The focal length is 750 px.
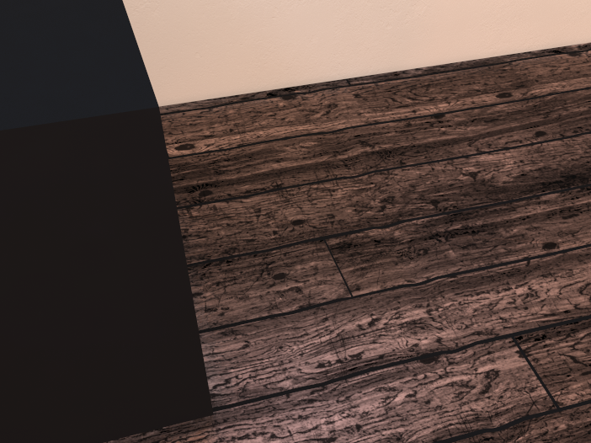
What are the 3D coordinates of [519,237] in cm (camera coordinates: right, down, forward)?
(57, 4, 186)

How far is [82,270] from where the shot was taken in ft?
3.43

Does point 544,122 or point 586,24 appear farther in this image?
point 586,24

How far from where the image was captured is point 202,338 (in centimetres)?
163

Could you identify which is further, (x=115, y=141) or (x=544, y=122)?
(x=544, y=122)

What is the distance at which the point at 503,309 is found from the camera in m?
1.69

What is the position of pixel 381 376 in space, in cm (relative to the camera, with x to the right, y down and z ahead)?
(18, 33, 156)

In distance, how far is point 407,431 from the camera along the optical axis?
1.48 m

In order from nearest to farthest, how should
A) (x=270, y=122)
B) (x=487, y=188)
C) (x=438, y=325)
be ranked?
(x=438, y=325) → (x=487, y=188) → (x=270, y=122)

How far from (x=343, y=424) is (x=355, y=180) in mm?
740

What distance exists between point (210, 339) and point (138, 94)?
0.85 meters

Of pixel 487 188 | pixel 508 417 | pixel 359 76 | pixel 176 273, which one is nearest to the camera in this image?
pixel 176 273

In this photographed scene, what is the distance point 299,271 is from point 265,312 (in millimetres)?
146

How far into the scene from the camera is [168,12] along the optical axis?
202cm

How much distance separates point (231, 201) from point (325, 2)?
2.13 feet

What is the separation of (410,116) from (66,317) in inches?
54.2

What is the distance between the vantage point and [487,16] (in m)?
2.34

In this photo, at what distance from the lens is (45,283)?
1044 mm

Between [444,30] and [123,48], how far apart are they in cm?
158

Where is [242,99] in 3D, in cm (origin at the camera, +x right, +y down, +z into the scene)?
(-16, -36, 227)

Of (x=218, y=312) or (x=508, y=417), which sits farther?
(x=218, y=312)

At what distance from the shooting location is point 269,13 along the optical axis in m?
2.11

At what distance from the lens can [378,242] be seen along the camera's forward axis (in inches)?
72.6
